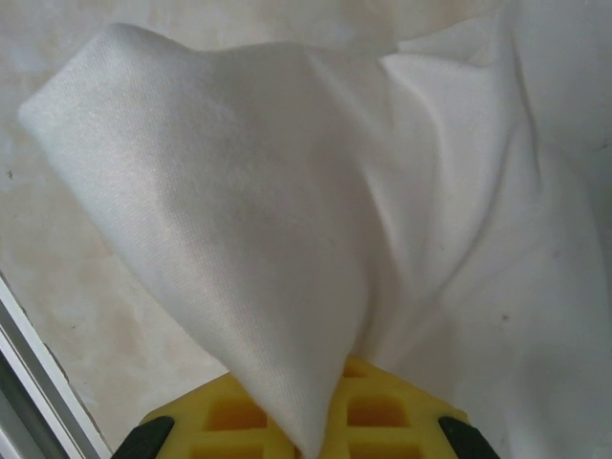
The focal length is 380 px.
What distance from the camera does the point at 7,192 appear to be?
6.40 inches

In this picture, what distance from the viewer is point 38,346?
7.00 inches

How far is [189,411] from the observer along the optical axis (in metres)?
0.07

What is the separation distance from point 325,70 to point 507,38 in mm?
69

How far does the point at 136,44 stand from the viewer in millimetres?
58

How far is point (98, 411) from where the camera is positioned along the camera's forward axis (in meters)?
0.18

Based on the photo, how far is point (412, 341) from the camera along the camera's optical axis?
6.18 inches

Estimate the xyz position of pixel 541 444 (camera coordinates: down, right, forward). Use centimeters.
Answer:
(9.3, 10.4, 16.4)

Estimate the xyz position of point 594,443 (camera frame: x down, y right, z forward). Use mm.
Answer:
(93, 128, 166)

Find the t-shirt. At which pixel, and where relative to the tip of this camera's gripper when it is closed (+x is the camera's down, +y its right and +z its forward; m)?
(240,220), offset (-0.037, -0.011, -0.035)

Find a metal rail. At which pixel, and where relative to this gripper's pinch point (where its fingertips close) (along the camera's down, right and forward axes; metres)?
(29,383), offset (0.038, -0.136, 0.088)

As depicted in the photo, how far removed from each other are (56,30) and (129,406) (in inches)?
6.65

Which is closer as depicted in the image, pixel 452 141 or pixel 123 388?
pixel 452 141

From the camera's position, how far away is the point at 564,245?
149mm

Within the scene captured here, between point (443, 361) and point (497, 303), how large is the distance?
33 mm

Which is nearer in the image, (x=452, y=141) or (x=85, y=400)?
(x=452, y=141)

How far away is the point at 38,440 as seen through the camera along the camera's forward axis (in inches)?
7.46

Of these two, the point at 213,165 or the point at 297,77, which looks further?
the point at 297,77
